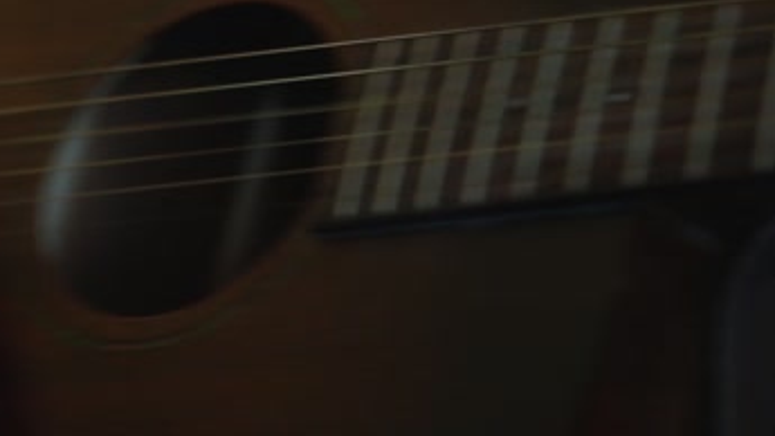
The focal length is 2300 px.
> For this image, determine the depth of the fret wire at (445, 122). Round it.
approx. 25 inches
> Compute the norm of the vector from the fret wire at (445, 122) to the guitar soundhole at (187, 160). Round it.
approx. 4 inches
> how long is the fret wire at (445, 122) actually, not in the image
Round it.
approx. 2 inches
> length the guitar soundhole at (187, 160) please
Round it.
approx. 4 inches
